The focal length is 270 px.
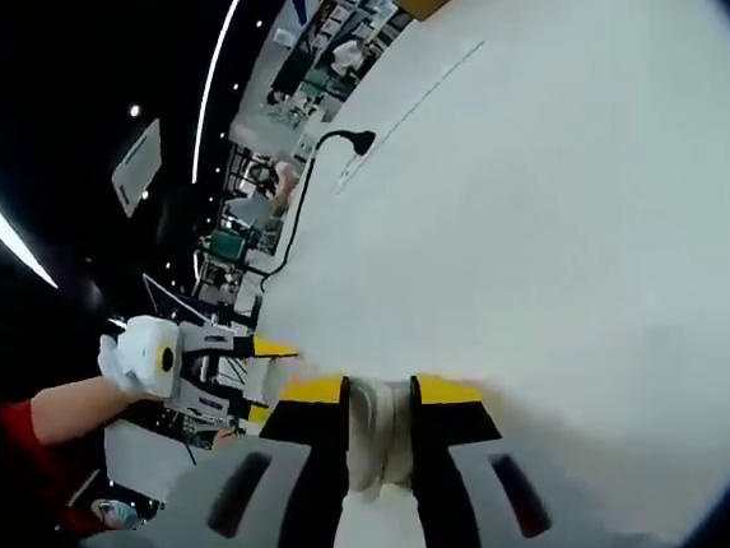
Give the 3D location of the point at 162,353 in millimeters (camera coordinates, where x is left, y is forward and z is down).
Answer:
(178, 180, 73)

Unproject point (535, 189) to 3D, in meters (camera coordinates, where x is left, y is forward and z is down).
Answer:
(-0.078, 0.101, -0.038)

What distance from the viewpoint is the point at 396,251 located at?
7.52 inches

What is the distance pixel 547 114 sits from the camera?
99 millimetres

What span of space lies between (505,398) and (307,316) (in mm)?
262

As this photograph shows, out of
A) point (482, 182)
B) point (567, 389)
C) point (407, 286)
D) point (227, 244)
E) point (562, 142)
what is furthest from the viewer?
point (227, 244)

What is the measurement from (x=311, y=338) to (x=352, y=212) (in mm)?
149

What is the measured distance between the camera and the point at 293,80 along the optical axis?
10.591ft

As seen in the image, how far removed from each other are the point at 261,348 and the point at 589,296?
0.277 metres

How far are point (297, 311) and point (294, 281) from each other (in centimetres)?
8.7

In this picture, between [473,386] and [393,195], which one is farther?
[393,195]

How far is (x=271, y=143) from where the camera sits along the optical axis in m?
5.389

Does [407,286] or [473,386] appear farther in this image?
[407,286]

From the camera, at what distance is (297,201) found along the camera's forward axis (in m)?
0.766

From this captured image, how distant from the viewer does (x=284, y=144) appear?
214.33 inches

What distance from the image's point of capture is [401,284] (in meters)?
0.172

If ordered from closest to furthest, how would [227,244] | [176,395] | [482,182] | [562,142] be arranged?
[562,142]
[482,182]
[176,395]
[227,244]

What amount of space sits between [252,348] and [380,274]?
162 mm

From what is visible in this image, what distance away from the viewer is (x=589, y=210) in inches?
2.93

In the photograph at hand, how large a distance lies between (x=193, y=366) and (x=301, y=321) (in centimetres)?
15.0

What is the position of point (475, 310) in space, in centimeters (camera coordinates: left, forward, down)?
(-5.0, 11.4, 1.7)

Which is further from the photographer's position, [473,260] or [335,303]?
[335,303]

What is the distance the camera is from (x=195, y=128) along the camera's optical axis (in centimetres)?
380.3
